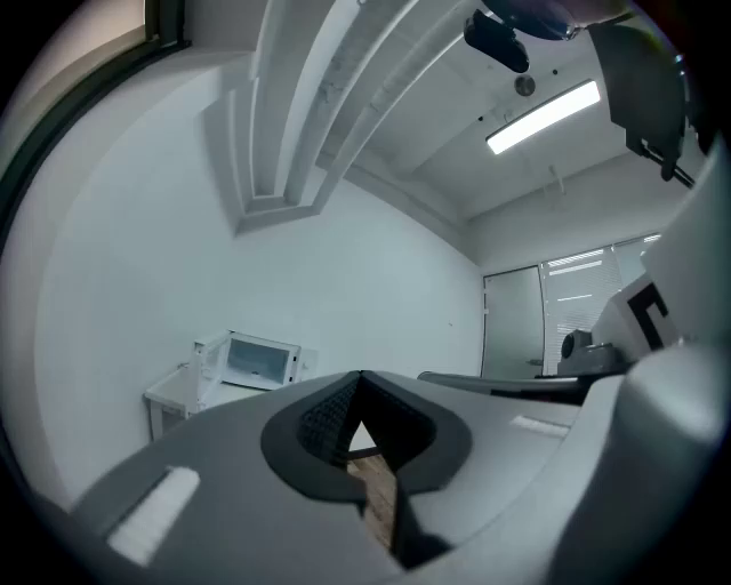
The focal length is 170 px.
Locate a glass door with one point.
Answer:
(514, 320)

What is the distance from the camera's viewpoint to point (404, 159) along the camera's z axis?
2096mm

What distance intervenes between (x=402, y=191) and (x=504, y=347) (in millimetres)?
2756

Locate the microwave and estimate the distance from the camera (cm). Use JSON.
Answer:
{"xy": [257, 360], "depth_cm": 87.7}

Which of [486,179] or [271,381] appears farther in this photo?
[486,179]

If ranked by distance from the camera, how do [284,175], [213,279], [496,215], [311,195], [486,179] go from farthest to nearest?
[496,215] → [486,179] → [311,195] → [284,175] → [213,279]

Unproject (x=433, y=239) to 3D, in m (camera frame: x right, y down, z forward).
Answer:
(0.868, -0.667, 2.087)

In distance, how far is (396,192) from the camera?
82.84 inches

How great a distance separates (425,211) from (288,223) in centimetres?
197.6

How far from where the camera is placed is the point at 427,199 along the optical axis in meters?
2.422

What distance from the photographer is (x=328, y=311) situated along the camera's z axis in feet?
4.160

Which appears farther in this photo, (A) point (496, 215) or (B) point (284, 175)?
(A) point (496, 215)

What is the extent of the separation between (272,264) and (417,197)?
2196 mm

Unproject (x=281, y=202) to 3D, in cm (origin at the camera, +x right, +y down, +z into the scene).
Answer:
(-66.7, -70.2, 120.3)

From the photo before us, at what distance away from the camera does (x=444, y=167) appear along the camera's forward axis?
2161mm

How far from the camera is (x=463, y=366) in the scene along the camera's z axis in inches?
80.06

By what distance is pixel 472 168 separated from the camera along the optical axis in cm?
203.7

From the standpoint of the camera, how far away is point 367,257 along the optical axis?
1.518m

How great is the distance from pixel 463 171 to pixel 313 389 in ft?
10.458
